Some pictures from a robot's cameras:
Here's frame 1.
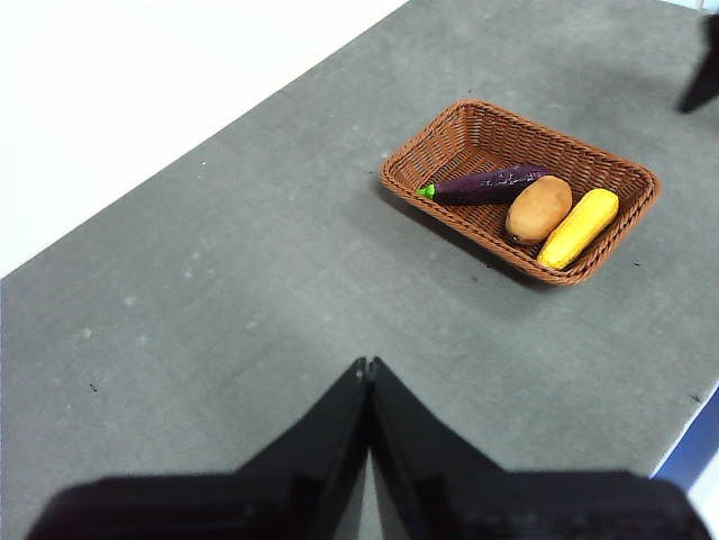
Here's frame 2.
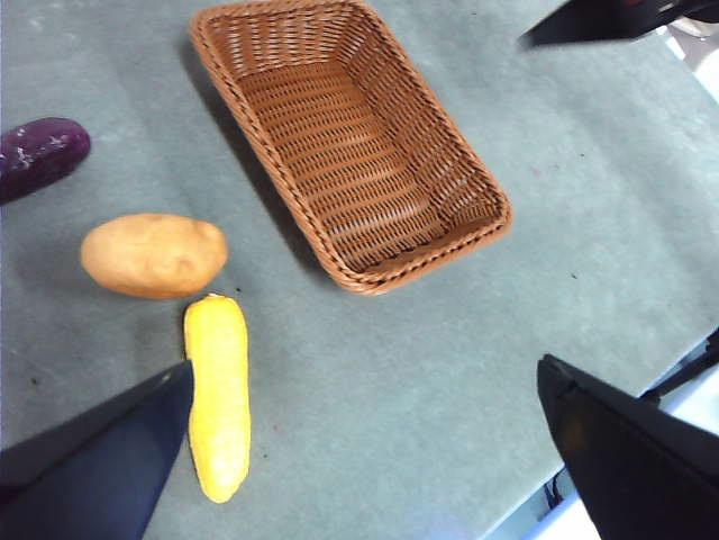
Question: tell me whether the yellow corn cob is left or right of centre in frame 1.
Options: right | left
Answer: right

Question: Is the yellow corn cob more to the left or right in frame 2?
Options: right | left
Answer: left

